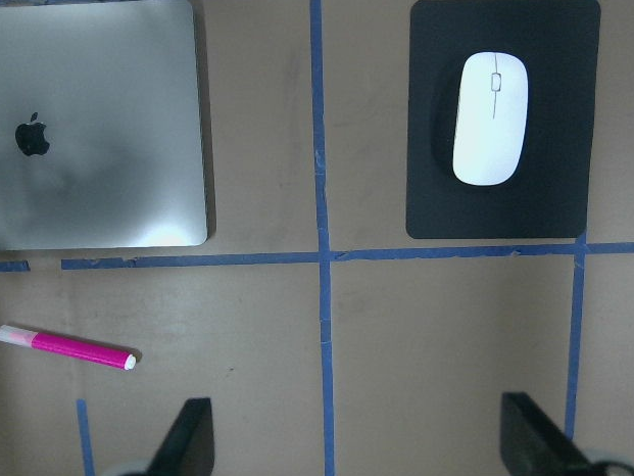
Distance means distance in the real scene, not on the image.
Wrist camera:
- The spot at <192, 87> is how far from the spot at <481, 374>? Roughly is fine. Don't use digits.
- thirty-eight centimetres
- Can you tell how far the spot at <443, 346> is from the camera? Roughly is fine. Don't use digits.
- forty-six centimetres
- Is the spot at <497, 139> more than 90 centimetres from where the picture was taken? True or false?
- false
